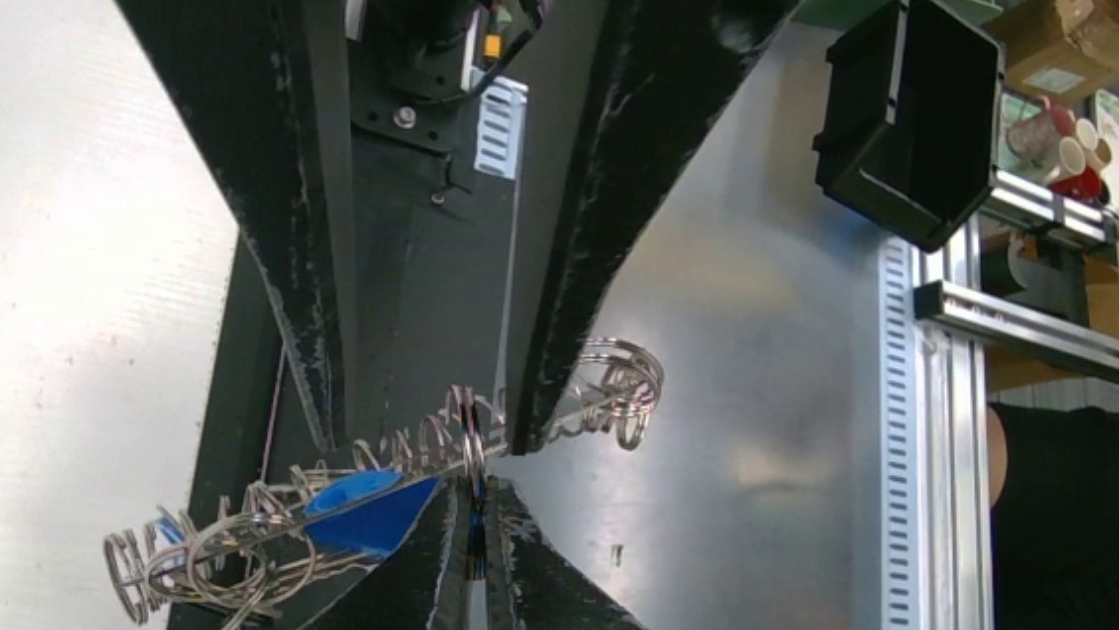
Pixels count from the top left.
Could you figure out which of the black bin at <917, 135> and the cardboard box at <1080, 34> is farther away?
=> The cardboard box is the more distant one.
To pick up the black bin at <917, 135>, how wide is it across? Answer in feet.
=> Looks like 0.5ft.
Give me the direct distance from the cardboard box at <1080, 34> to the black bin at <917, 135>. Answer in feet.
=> Around 6.6ft, point to point.
